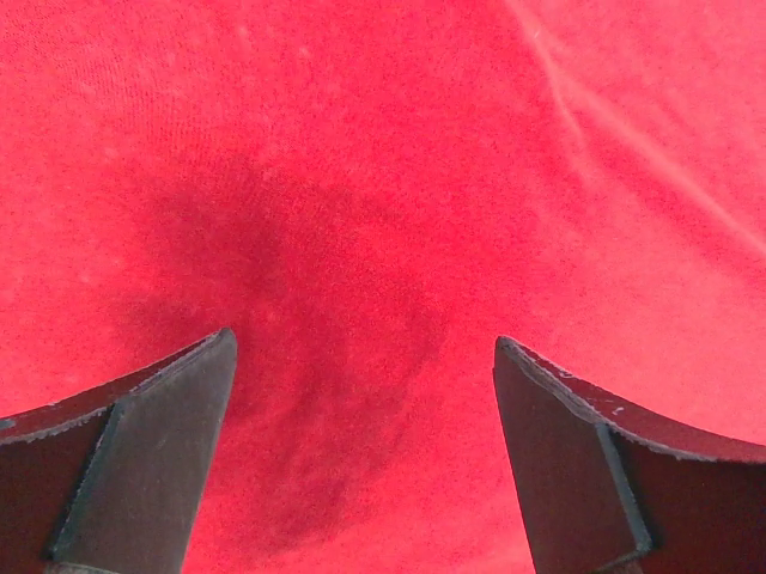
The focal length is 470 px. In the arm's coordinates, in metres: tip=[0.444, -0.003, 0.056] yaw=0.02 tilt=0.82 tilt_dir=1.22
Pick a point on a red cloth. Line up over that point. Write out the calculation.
Red cloth: pixel (378, 188)
Spot straight below the gripper: (333, 323)
Offset right in the image ≈ 0.017 m
Offset up in the image ≈ 0.053 m
Image right, in the arm's axes = (cos(yaw), sin(yaw)) = (cos(0.02), sin(0.02)) = (1.000, 0.020)
Image up, in the arm's axes = (-sin(yaw), cos(yaw)) = (-0.020, 1.000)
Move = offset right × image right + offset up × image up = 0.017 × (1.000, 0.020) + 0.053 × (-0.020, 1.000) = (0.016, 0.053) m
Goal = tip + move = (0.444, -0.003) + (0.016, 0.053) = (0.460, 0.050) m
Distance to move = √(0.016² + 0.053²) = 0.055 m
Lined up before moving (within 0.02 m)? 0.055 ≥ 0.02, so no
